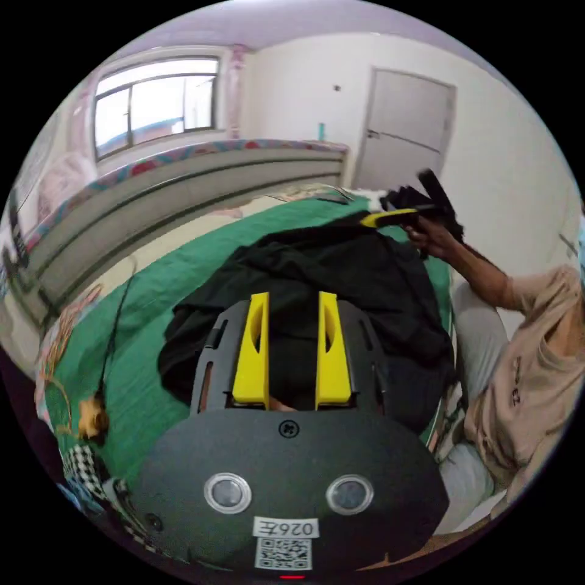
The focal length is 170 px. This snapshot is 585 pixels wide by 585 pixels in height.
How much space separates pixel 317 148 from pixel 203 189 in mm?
1610

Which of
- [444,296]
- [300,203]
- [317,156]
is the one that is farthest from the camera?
[317,156]

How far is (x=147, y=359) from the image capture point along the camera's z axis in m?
0.27

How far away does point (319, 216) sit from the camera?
74.9 centimetres

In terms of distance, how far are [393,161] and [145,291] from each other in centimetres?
308.7

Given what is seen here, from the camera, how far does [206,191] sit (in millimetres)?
1067

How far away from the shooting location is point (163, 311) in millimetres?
359

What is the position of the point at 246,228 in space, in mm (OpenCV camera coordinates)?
(-183, -265, 601)

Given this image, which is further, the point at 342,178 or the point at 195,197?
the point at 342,178

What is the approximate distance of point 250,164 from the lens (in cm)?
120.8

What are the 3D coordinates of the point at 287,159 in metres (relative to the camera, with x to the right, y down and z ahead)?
(-0.076, -1.480, 1.475)

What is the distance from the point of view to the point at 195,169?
888 mm

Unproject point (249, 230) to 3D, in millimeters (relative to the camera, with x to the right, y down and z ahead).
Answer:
(-169, -254, 595)

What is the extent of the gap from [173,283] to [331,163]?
2.73 m

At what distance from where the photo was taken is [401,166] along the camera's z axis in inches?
69.45

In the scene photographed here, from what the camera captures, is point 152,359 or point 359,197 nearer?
point 152,359

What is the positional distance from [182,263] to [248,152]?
131.4cm

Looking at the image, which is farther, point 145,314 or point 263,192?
point 263,192

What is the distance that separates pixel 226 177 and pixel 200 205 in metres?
0.31

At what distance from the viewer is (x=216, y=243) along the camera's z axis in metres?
0.52

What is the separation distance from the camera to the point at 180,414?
216mm

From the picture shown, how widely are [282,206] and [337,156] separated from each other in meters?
2.31

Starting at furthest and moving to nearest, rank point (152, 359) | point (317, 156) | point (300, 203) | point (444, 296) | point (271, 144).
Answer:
point (317, 156), point (271, 144), point (300, 203), point (444, 296), point (152, 359)
